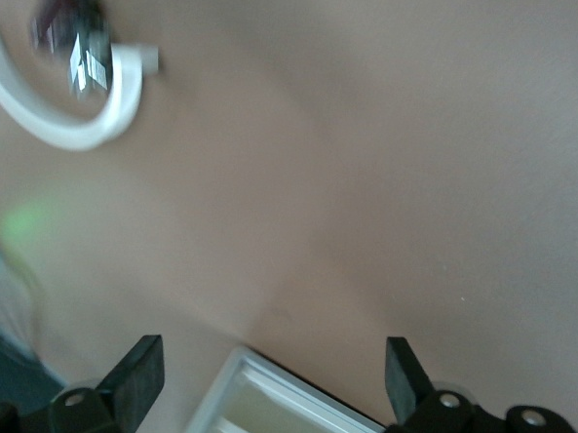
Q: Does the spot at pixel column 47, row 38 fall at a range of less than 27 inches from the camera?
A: Yes.
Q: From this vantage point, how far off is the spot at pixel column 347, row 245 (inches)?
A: 13.1
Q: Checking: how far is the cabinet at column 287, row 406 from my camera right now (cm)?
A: 43.8
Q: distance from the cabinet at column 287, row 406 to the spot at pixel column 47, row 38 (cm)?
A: 43.1
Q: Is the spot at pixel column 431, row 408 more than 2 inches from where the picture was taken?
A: Yes.
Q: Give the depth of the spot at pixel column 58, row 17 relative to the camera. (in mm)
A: 291
